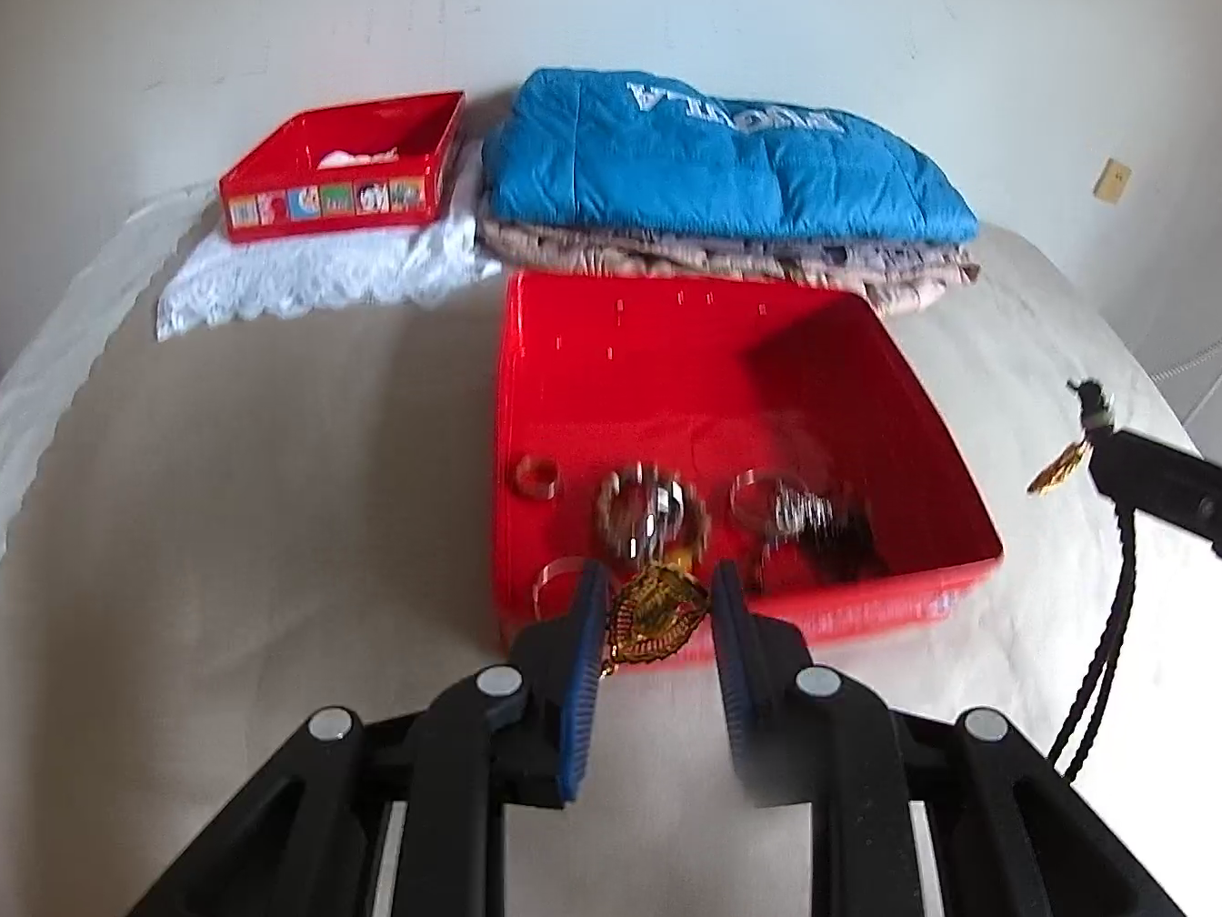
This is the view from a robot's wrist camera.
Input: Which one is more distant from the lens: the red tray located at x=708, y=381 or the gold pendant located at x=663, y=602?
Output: the red tray
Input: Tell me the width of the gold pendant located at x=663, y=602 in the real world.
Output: 0.7 inches
